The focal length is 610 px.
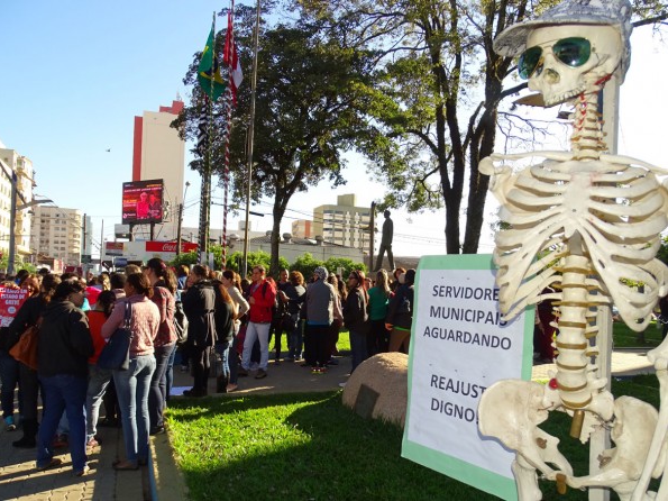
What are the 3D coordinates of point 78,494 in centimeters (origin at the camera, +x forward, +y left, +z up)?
(570, 239, -228)

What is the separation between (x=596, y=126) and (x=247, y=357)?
914 cm

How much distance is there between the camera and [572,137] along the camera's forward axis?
2640 mm

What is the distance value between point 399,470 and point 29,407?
4.41m

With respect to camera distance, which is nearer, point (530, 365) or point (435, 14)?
point (530, 365)

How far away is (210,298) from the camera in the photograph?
8.62m

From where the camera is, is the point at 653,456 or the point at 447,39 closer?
the point at 653,456

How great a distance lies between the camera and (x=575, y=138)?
8.57ft

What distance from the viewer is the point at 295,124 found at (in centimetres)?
2378

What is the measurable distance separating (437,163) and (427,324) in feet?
58.2

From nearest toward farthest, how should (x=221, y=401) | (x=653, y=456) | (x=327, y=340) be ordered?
(x=653, y=456) < (x=221, y=401) < (x=327, y=340)

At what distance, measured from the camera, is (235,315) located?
30.3 feet

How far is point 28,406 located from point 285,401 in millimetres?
3335

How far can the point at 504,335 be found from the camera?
12.1 ft

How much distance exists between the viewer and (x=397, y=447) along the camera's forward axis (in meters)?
6.27

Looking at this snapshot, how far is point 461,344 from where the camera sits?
396 centimetres

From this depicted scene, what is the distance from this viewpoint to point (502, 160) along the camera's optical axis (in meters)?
2.79

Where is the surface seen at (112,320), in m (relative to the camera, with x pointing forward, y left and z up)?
(6.07, 2.20, -0.70)

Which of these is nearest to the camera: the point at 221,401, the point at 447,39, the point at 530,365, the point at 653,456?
the point at 653,456

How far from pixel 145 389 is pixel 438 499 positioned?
127 inches

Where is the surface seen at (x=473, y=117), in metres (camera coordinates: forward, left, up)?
(17.75, -4.05, 3.87)

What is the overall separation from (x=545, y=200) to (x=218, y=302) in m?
6.96

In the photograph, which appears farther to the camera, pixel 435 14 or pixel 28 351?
pixel 435 14
